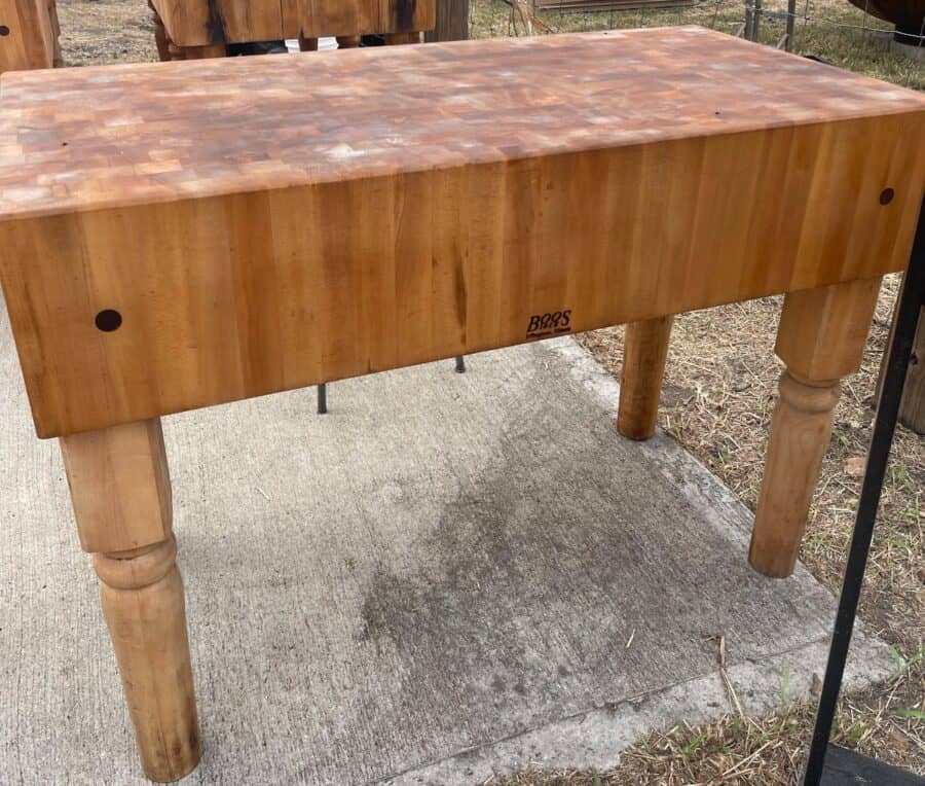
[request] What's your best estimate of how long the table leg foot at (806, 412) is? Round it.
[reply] 0.54 m
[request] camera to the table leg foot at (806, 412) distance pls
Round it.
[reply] 2.82 m
